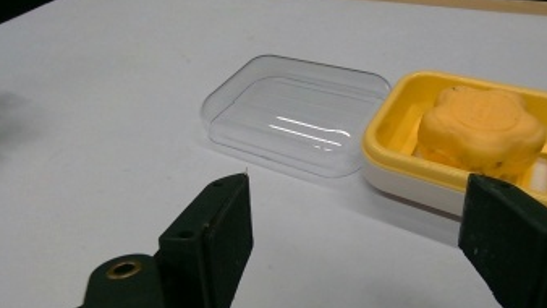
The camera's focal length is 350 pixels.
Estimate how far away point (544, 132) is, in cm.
18.2
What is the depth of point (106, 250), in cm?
20.7
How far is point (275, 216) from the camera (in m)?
0.21
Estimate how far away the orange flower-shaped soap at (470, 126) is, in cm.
17.5
